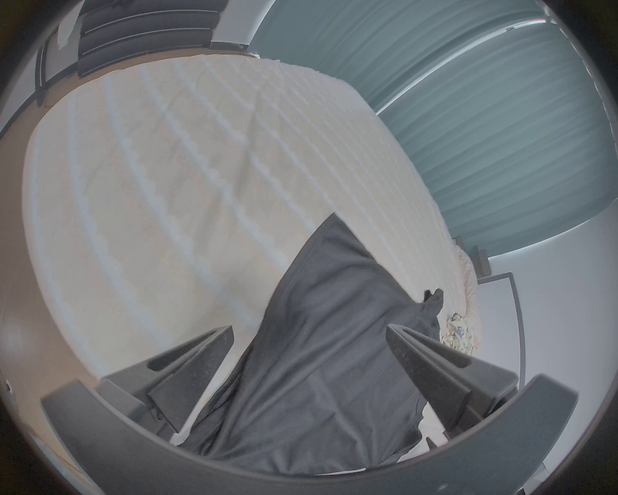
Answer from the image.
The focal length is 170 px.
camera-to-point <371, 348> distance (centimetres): 25.3
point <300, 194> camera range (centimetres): 26.5
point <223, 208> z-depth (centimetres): 18.6
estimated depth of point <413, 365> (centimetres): 6.1
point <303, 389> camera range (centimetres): 16.9
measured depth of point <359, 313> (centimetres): 25.6
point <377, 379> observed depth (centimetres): 24.1
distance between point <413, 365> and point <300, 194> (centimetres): 25.7
